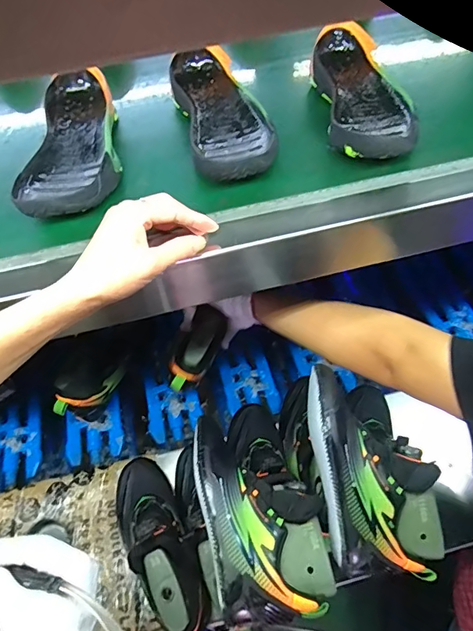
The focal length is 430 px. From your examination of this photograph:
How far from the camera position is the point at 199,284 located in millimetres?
738

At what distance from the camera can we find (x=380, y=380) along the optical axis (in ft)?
1.79

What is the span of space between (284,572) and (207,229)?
352 mm

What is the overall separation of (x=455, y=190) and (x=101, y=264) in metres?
0.37

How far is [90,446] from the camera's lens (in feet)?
2.38

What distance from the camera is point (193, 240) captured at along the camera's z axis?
1.261ft

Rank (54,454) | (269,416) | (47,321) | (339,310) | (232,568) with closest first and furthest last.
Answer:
1. (47,321)
2. (232,568)
3. (339,310)
4. (269,416)
5. (54,454)

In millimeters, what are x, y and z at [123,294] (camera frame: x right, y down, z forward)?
(-93, -17, 357)

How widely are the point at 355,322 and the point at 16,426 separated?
1.979 ft

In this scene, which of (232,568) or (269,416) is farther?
(269,416)

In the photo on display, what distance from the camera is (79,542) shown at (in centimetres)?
62.3

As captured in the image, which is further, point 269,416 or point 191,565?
point 269,416

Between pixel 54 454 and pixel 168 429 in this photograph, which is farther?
pixel 54 454

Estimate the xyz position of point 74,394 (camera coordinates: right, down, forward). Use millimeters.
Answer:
(-257, 126, 688)

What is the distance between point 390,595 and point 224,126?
43.73 inches

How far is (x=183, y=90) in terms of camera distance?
531mm

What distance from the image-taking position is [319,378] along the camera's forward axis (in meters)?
0.52

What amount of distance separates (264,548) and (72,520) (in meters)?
0.34

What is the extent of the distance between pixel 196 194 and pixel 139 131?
13.6 centimetres

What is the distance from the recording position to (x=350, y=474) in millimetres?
471

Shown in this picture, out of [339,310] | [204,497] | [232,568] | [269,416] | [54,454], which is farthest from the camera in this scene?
[54,454]

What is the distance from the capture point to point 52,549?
15.05 inches

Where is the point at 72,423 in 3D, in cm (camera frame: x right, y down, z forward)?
(-28.0, 18.6, 74.5)
